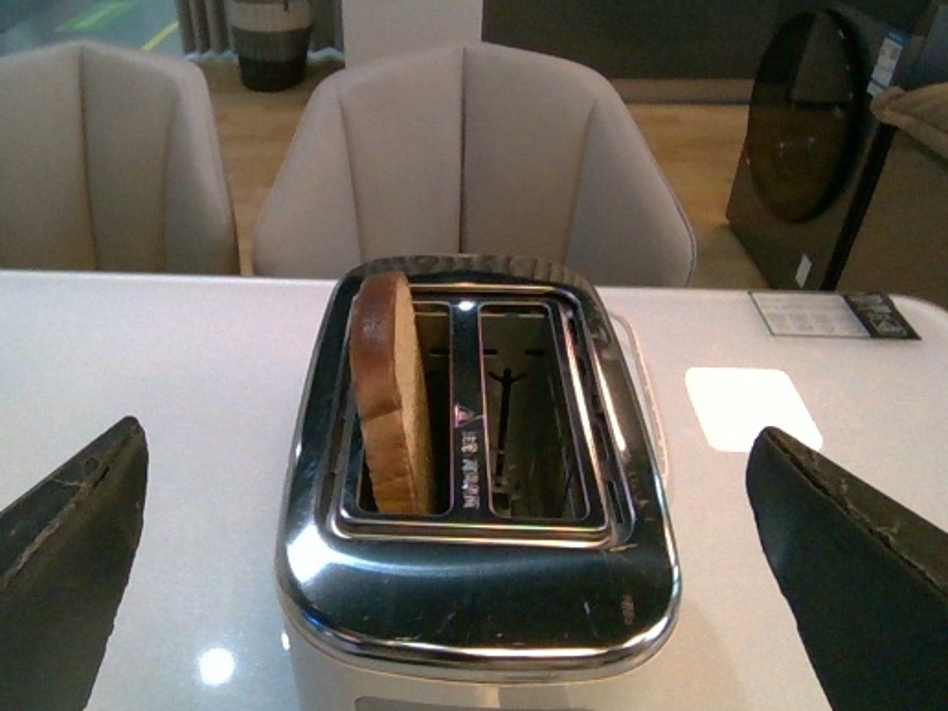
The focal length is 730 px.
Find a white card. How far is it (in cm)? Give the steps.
Pixel: (744, 406)
Opposite edges: (695, 410), (807, 410)
Apparent size = 807 - 695 = 112 px
Physical size: about 9.2 cm
Distance = focal length * physical size / apparent size = 730 * 9.2 / 112 = 60.0 cm
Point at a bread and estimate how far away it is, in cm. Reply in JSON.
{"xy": [390, 388], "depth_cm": 28.5}
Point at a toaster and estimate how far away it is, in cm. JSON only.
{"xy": [478, 572], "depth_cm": 25.2}
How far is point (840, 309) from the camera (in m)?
0.695
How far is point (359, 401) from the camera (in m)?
0.289
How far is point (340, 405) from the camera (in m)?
0.323
